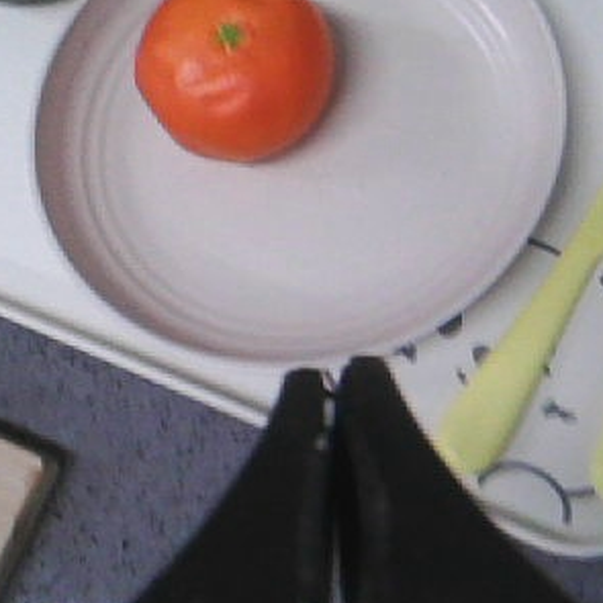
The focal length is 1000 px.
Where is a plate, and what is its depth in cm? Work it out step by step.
Position in the image: (338, 248)
Opposite edges: (37, 125), (565, 125)
Size in pixels = 565 - 37 = 528 px
Physical size ≈ 19.6 cm
Depth = focal length * physical size / size in pixels = 1000 * 19.6 / 528 = 37.1 cm
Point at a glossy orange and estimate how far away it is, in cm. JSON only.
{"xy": [238, 50], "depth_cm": 34.1}
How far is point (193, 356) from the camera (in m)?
0.362
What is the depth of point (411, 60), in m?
0.398
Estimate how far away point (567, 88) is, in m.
0.385
